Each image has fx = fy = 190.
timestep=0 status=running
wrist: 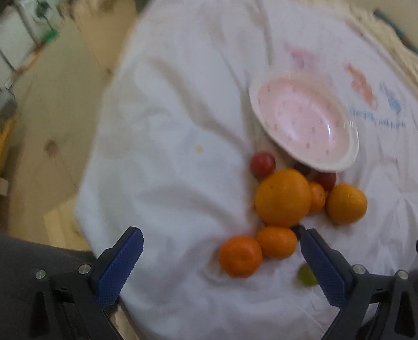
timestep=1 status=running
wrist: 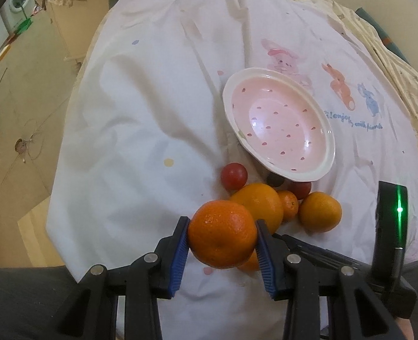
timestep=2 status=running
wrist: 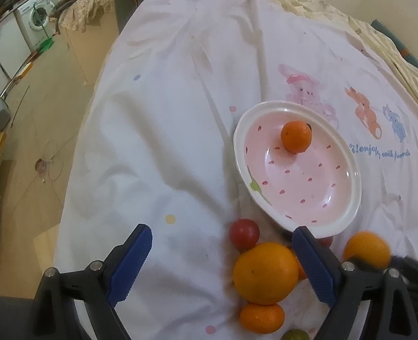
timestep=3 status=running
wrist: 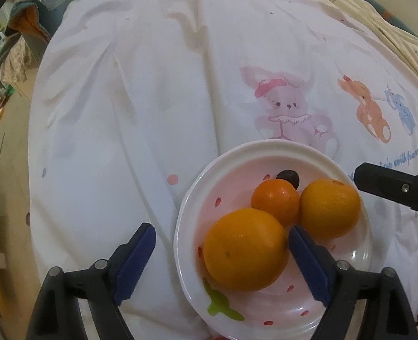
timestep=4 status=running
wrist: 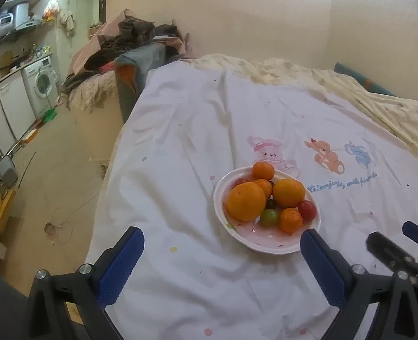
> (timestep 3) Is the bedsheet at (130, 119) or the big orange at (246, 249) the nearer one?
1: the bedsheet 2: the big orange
2
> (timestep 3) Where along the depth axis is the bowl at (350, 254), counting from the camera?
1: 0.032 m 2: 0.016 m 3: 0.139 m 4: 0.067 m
3
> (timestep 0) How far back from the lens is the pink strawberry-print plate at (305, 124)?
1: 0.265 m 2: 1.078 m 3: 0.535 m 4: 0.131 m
1
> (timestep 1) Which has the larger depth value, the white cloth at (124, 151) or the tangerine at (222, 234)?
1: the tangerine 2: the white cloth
2
